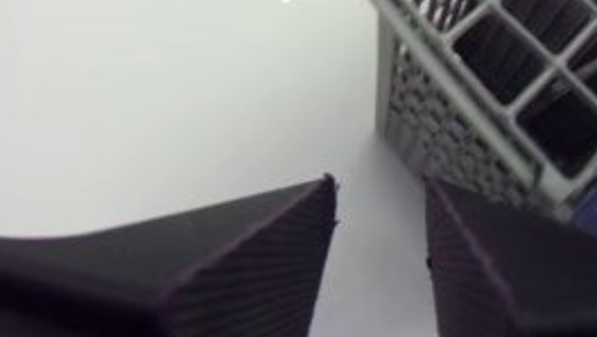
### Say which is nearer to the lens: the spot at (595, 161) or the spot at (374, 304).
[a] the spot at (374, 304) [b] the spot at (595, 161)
b

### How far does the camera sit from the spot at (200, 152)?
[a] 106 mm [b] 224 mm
b

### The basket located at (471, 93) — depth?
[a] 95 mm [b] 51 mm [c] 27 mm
a

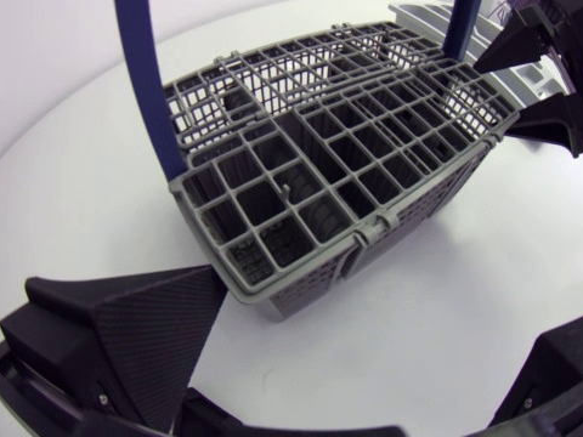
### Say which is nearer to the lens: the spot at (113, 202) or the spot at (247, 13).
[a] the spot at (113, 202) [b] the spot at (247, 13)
a

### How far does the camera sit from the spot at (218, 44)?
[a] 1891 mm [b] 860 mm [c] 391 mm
c

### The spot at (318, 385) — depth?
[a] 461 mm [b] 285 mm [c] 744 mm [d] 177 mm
d

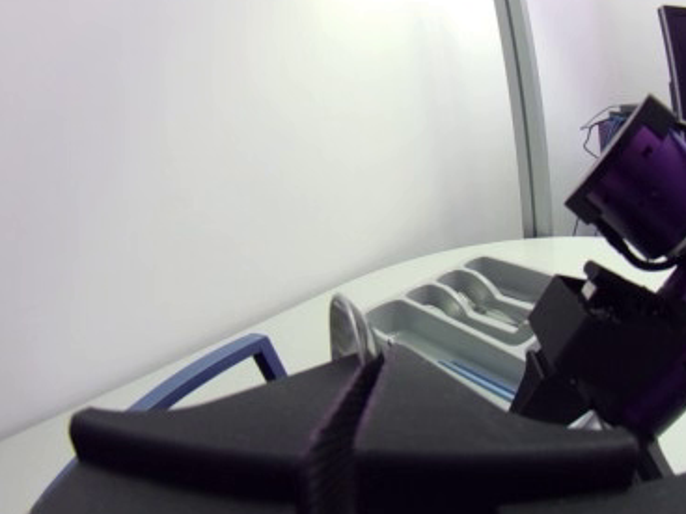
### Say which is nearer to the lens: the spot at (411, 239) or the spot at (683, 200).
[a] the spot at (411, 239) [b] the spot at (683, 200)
b

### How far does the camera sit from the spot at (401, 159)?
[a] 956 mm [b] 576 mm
a

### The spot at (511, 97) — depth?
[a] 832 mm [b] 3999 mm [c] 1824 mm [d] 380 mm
a

